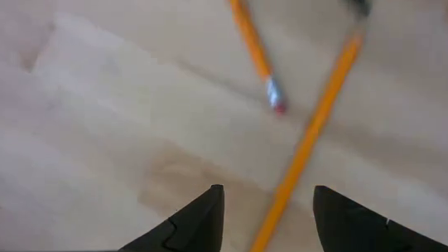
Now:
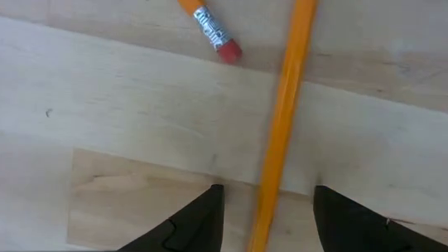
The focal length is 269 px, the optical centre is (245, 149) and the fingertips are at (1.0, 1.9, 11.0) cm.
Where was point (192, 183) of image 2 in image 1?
[231, 181]
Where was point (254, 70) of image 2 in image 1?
[290, 125]
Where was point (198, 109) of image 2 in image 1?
[250, 138]
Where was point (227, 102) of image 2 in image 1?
[270, 138]
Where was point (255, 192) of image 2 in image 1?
[270, 198]
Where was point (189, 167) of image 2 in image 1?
[232, 171]
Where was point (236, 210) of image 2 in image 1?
[252, 208]
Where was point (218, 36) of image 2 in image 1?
[275, 95]
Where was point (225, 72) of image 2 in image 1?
[273, 119]
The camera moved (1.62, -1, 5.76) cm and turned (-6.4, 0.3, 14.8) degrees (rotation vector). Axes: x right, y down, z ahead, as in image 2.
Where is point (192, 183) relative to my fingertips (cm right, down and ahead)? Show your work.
In image 1: (231, 181)
Lens distortion: small
Without the rotation = (231, 181) rotated by (6.4, -0.3, -14.8) degrees = (234, 154)
Parallax in x = 234 - 192 = 42 px
Pixels from centre = 234 - 245 = -11 px
Depth = (focal length × move right - pixels from centre × move ahead) / parallax = (269 × 1.62 - (-11) × 5.76) / 42 = (435.78 - (-63.36)) / 42 = 499.14 / 42 = 11.9 cm
Right of the camera = (x - centre x) × depth / focal length = (192 - 245) × 11.9 / 269 = -2.3 cm
Down from the camera = (y - centre y) × depth / focal length = (183 - 149) × 11.9 / 269 = 1.5 cm
Offset = (right, down, depth) - fingertips = (-2.3, 1.5, 11.9) - (1.0, 1.9, 11.0) = (-3.3, -0.4, 0.9) cm
Between the fingers? maybe
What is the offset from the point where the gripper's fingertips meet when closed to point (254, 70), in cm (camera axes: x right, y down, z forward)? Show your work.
In image 1: (290, 125)
Lens distortion: small
Without the rotation = (290, 125) rotated by (6.4, -0.3, -14.8) degrees = (278, 84)
Parallax in x = 278 - 254 = 24 px
Pixels from centre = 278 - 245 = 33 px
Depth = (focal length × move right - pixels from centre × move ahead) / parallax = (269 × 1.62 - 33 × 5.76) / 24 = (435.78 - 190.08) / 24 = 245.7 / 24 = 10.2 cm
Right of the camera = (x - centre x) × depth / focal length = (254 - 245) × 10.2 / 269 = 0.3 cm
Down from the camera = (y - centre y) × depth / focal length = (70 - 149) × 10.2 / 269 = -3.0 cm
Offset = (right, down, depth) - fingertips = (0.3, -3.0, 10.2) - (1.0, 1.9, 11.0) = (-0.7, -4.9, -0.8) cm
Between the fingers? no
